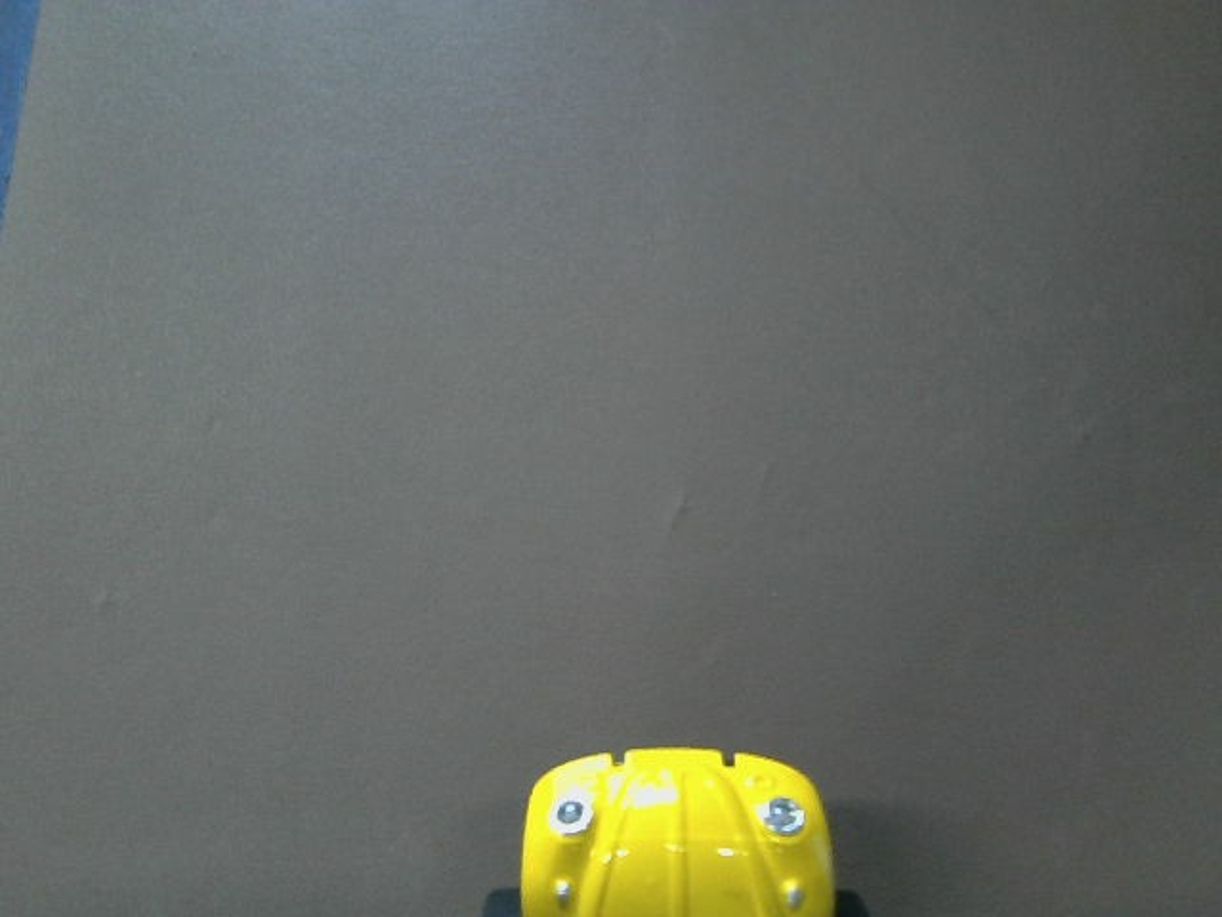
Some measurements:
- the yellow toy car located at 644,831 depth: 125 millimetres
